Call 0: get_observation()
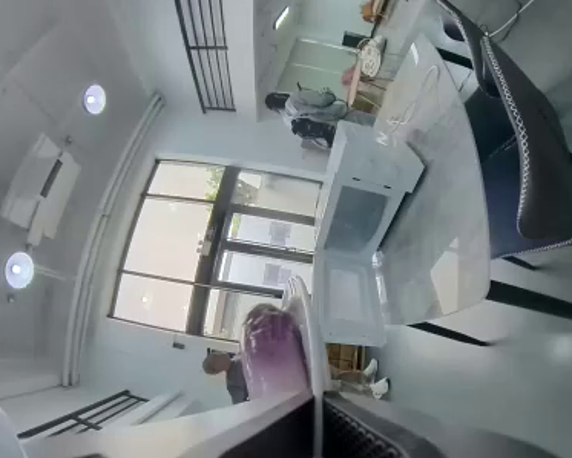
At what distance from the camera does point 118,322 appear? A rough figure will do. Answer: 12 feet
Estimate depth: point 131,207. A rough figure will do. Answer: 15 feet
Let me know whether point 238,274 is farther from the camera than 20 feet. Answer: No
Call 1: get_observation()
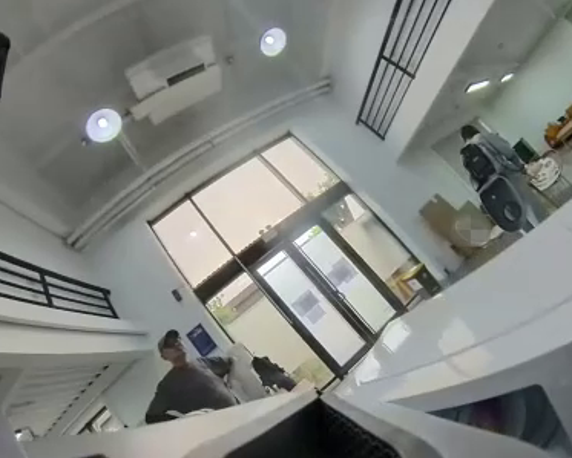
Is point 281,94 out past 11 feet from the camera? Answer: Yes
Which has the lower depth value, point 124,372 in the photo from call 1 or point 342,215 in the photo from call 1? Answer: Point 124,372 in the photo from call 1
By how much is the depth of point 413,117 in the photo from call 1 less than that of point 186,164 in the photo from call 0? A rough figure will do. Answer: 5 feet
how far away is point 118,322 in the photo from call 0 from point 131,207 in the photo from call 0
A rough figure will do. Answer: 7 feet
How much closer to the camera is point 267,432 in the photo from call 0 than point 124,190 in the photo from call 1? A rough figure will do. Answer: 12 feet
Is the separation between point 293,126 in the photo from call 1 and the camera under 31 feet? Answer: Yes
